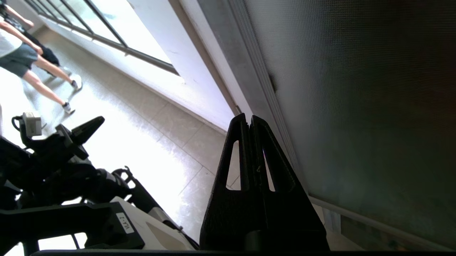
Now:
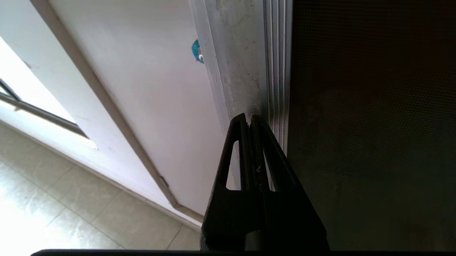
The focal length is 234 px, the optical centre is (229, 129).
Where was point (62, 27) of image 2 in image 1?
out of view
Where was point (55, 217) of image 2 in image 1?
[156, 141]
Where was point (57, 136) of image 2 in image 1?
[155, 76]
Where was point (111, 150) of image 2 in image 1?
[195, 82]
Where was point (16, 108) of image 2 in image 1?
[125, 54]
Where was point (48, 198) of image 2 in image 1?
[151, 127]
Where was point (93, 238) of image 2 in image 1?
[184, 159]
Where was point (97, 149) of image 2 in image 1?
[184, 84]
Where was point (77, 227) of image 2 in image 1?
[172, 150]
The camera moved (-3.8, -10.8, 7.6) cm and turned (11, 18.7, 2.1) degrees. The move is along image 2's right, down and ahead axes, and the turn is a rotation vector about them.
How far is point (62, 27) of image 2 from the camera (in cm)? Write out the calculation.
Match in image 1: out of view, so can't triangulate
Depth by eye ≈ 65.2 cm
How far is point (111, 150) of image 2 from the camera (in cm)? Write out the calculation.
Match in image 1: (195, 82)
Lens distortion: small
Corrected for the turn = (195, 82) rotated by (-11, -18.7, -2.1) degrees = (110, 128)
Disparity in y = 128 − 150 = -22 px
Pixels from centre = 128 − 129 = -1 px
Depth = (focal length × move down − pixels from centre × move ahead) ÷ disparity = (234 × (-10.8) − (-1) × 7.6) ÷ (-22) = (-2527.2 − (-7.6)) ÷ (-22) = -2519.6 ÷ (-22) = 114.5 cm
